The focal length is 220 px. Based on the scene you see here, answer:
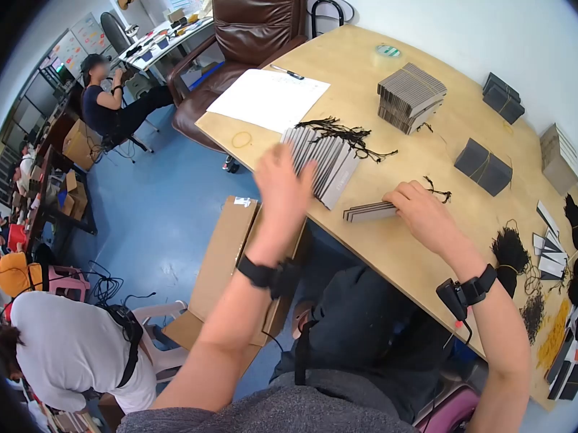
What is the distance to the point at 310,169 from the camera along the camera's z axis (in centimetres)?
33.5

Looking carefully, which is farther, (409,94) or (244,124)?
(244,124)

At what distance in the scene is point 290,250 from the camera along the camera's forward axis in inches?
31.56

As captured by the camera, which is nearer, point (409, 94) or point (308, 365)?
point (409, 94)

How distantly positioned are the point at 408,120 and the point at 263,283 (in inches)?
16.58

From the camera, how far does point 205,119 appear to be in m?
0.554

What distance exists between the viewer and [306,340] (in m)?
0.492

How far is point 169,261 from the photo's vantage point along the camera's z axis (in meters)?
1.276

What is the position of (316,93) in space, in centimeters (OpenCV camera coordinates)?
(6.6, -32.0, 51.0)

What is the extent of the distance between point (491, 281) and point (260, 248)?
1.080 feet

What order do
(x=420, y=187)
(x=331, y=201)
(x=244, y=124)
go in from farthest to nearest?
1. (x=244, y=124)
2. (x=331, y=201)
3. (x=420, y=187)

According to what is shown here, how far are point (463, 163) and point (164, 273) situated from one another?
5.065 feet

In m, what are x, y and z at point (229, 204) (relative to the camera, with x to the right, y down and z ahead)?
(-0.251, -0.053, 0.922)

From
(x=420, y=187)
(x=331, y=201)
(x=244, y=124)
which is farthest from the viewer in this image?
(x=244, y=124)

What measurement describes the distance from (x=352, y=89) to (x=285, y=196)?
16.31 inches

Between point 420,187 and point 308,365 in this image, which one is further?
point 308,365

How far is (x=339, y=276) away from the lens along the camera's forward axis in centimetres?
65.3

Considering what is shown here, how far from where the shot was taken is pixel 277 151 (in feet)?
1.133

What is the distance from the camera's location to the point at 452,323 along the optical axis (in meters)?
0.287

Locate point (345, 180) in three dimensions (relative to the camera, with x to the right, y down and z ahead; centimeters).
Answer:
(10.6, -6.9, 40.6)

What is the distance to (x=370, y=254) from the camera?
0.359m

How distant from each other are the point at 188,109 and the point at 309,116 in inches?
34.17

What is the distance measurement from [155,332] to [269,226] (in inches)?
54.30
